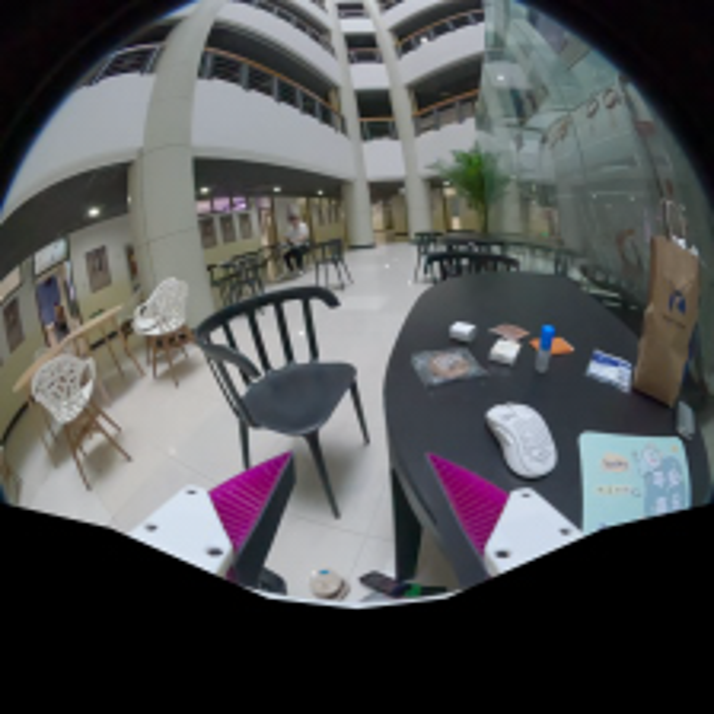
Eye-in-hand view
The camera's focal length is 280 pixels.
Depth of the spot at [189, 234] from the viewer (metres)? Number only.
2.774
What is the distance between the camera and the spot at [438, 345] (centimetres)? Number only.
53.4
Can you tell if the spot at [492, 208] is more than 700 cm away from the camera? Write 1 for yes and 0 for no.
0
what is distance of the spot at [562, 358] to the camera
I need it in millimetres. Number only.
431
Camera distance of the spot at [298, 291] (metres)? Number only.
1.065
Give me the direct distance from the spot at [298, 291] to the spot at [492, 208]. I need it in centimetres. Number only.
383.4
